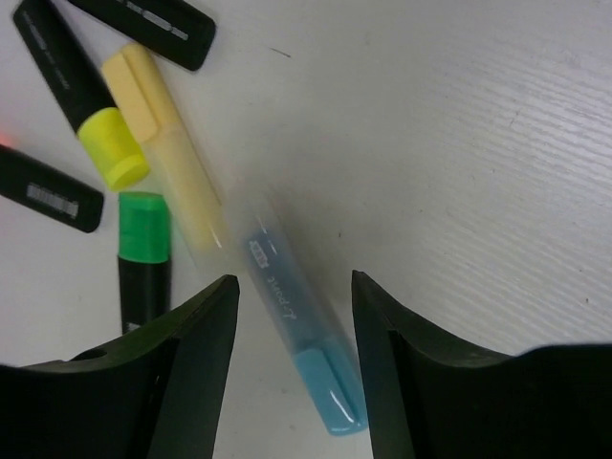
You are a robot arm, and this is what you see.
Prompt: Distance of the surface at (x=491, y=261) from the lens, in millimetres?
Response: 148 millimeters

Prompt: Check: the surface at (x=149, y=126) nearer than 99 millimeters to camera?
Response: no

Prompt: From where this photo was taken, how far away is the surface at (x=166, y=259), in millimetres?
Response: 187 millimeters

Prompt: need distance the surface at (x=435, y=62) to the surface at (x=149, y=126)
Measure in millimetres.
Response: 122 millimeters

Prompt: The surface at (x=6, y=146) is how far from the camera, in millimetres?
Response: 209 millimeters

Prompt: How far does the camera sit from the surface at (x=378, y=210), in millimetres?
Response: 158 millimeters

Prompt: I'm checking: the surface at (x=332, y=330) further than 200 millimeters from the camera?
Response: no

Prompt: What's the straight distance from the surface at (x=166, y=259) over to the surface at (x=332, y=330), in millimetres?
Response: 88 millimeters

